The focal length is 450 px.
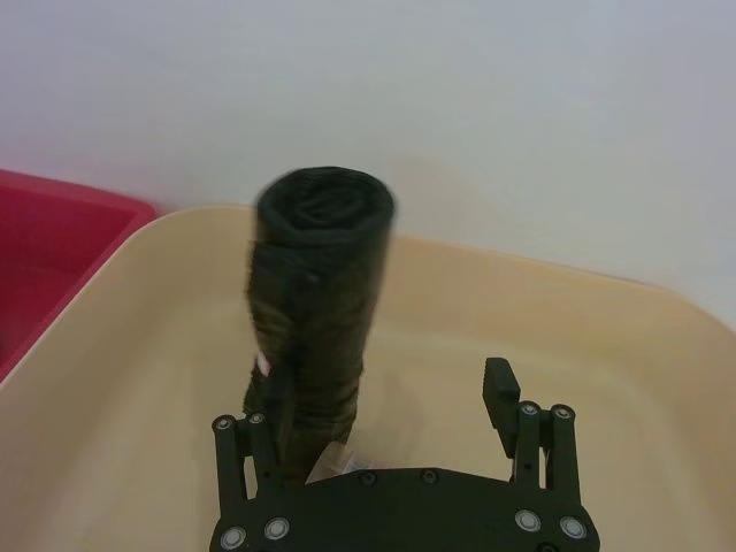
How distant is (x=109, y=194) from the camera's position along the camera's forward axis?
27.2 centimetres

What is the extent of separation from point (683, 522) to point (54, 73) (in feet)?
1.402

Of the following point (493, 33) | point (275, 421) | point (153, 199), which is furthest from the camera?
point (153, 199)

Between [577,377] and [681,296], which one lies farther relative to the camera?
[577,377]

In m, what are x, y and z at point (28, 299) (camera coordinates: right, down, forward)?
(-0.216, 0.015, 0.283)

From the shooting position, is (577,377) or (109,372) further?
(577,377)

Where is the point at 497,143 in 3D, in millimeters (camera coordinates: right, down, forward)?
(66, -69, 234)

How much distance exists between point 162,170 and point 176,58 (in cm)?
7.2

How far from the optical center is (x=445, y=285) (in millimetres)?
291

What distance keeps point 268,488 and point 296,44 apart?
0.194m

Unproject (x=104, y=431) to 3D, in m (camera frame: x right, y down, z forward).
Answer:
(-0.137, 0.080, 0.231)

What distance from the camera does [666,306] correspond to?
10.90 inches

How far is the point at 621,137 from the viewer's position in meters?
0.220

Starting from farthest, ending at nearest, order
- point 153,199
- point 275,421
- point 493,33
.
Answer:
point 153,199 → point 493,33 → point 275,421

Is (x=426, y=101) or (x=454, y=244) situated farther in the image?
(x=454, y=244)

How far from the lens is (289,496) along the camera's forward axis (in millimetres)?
106

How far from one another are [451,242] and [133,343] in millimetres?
192

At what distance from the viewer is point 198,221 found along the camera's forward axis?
26.4cm

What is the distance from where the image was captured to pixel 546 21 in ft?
0.632

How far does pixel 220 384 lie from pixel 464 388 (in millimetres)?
152

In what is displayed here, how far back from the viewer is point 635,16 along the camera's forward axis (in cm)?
18.5

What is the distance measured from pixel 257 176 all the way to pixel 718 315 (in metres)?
0.295

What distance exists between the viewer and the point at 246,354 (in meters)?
0.282
